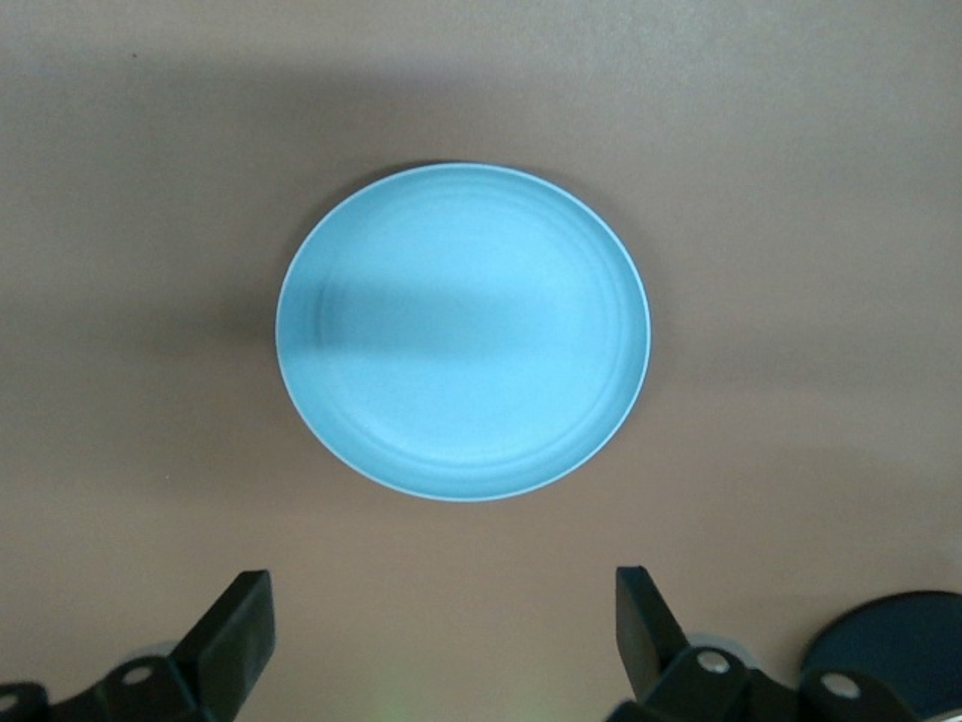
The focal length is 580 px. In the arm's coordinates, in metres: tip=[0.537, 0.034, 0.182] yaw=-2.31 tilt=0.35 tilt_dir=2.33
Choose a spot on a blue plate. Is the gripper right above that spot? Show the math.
Blue plate: pixel (463, 331)
Going straight down, the gripper lands at: (469, 325)
Error right in the picture ≈ -0.003 m
Error up in the picture ≈ -0.004 m
Picture right, in the arm's axes = (cos(yaw), sin(yaw)) = (cos(-2.31), sin(-2.31)) = (-0.674, -0.739)
Picture up, in the arm's axes = (-sin(yaw), cos(yaw)) = (0.739, -0.674)
Move = error right * picture right + error up * picture up = -0.003 * (-0.674, -0.739) + (-0.004) * (0.739, -0.674) = (-0.001, 0.005) m
Goal = tip + move = (0.537, 0.034) + (-0.001, 0.005) = (0.536, 0.039) m
Length of the move = sqrt((-0.001)^2 + 0.005^2) = 0.005 m
Lined up (within 0.02 m)? 0.005 < 0.02, so yes
